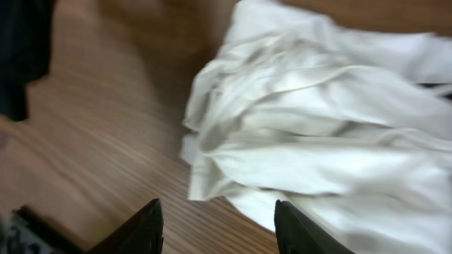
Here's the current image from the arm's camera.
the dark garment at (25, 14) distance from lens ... 12 inches.
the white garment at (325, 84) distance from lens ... 6 inches.
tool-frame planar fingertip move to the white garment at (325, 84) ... Right by 3 inches / up by 1 inch.
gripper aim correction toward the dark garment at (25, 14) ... Left by 11 inches / up by 3 inches.
